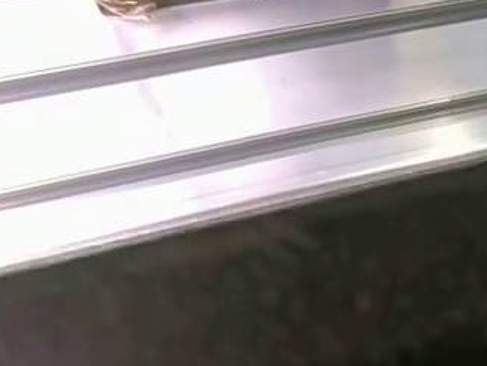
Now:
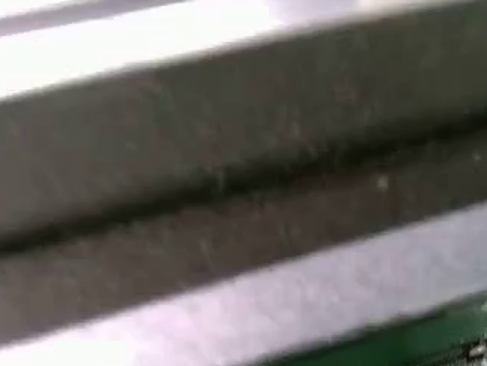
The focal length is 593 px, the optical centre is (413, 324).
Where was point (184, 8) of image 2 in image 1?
[229, 65]
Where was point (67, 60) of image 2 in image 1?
[110, 114]
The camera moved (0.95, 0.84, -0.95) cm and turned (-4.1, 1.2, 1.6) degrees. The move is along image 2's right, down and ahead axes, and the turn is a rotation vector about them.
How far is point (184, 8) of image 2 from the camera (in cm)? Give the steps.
In image 1: (229, 65)
Lens distortion: small
With the camera's turn undone = (229, 65) rotated by (4.1, -1.2, -1.6) degrees = (201, 16)
Parallax in x = 201 − 184 = 17 px
Pixels from centre = 201 − 413 = -212 px
Depth = (focal length × move right − pixels from centre × move ahead) / parallax = (593 × 0.95 − (-212) × (-0.95)) / 17 = (563.35 − 201.4) / 17 = 361.95 / 17 = 21.3 cm
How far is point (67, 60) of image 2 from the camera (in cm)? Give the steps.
In image 1: (110, 114)
Lens distortion: small
With the camera's turn undone = (110, 114) rotated by (4.1, -1.2, -1.6) degrees = (79, 71)
Parallax in x = 79 − 67 = 12 px
Pixels from centre = 79 − 413 = -334 px
Depth = (focal length × move right − pixels from centre × move ahead) / parallax = (593 × 0.95 − (-334) × (-0.95)) / 12 = (563.35 − 317.3) / 12 = 246.05 / 12 = 20.5 cm
